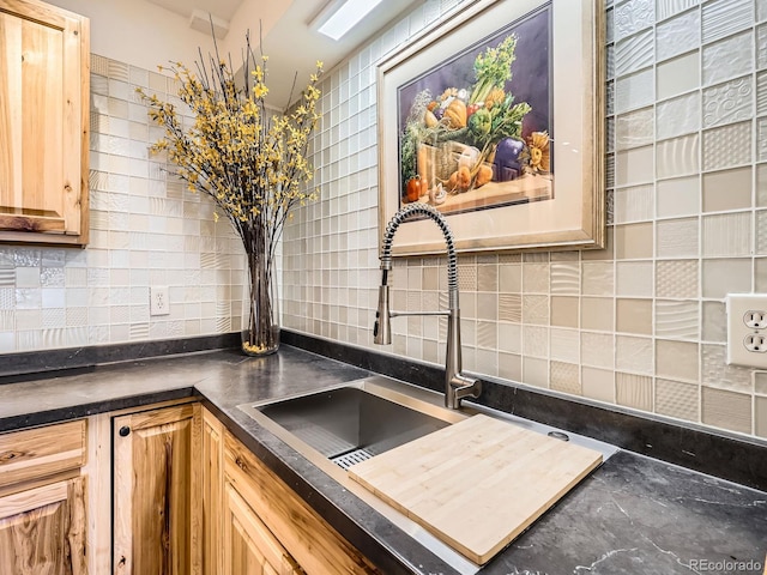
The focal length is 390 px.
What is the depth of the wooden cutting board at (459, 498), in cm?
61.0
